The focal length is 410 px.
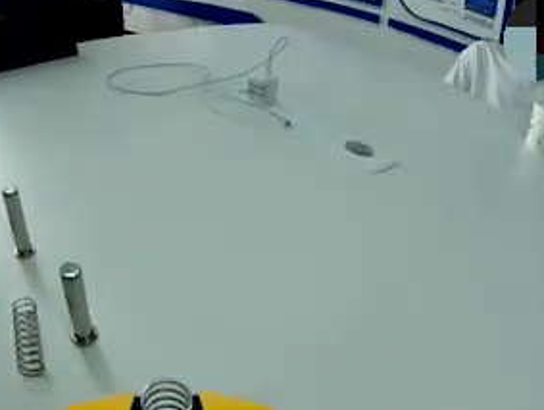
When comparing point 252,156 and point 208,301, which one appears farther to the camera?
point 252,156

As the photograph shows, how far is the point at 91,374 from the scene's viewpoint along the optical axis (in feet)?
0.64

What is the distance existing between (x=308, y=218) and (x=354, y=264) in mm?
63

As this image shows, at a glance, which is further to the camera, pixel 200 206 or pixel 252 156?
pixel 252 156

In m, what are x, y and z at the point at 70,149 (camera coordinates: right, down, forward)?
(-0.215, -0.062, 0.396)

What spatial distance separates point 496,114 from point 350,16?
1737 mm

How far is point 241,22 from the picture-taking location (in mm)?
2904

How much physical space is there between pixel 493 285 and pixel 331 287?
159 mm

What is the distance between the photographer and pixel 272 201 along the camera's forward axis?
1.207 ft

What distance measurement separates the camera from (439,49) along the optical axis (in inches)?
76.53

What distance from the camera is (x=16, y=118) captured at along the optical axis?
0.45 meters

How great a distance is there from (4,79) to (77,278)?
596 mm

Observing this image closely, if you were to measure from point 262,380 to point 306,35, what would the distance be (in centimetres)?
107.5

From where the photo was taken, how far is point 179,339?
22.8 centimetres

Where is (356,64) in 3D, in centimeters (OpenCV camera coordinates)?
(20.6, -31.5, 88.3)

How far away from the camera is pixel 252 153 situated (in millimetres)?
439

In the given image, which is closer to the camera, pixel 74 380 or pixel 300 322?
pixel 74 380

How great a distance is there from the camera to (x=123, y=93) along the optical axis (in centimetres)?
54.9

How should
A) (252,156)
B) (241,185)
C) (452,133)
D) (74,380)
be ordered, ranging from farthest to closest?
1. (452,133)
2. (252,156)
3. (241,185)
4. (74,380)

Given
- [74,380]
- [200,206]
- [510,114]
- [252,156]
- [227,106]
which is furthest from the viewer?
[510,114]

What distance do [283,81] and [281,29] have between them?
54.9cm

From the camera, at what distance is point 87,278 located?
253mm

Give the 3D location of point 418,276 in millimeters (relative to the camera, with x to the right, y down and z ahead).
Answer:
(121, 56, 313)
